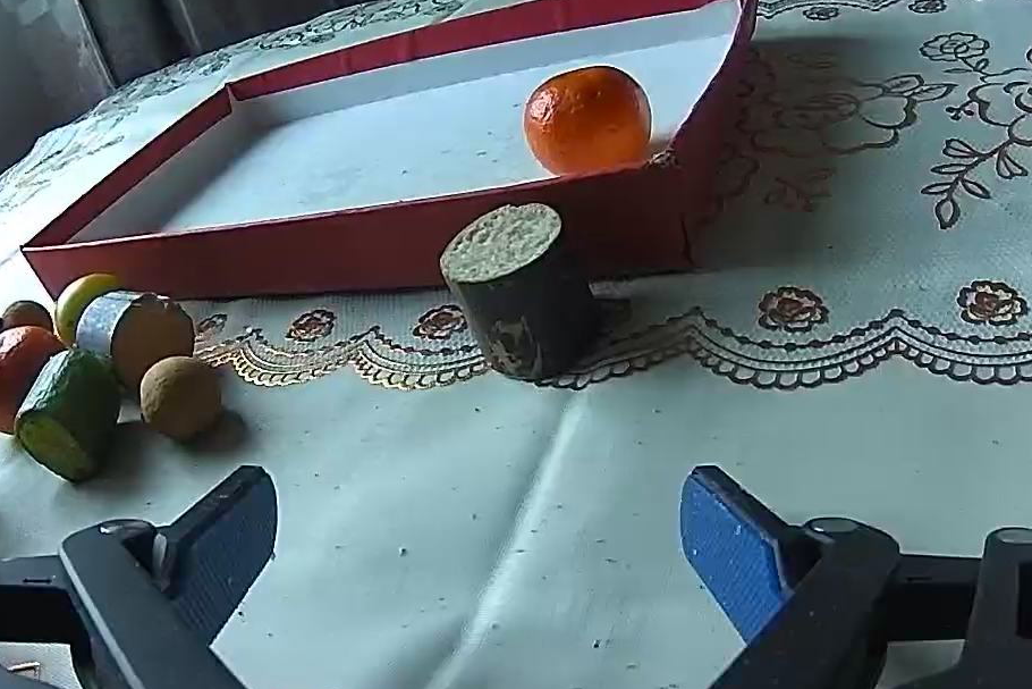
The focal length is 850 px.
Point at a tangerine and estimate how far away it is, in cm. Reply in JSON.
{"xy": [585, 118], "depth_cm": 27.1}
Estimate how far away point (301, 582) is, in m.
0.184
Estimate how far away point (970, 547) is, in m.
0.132
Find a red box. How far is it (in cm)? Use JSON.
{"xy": [295, 134], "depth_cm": 46.6}
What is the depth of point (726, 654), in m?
0.135
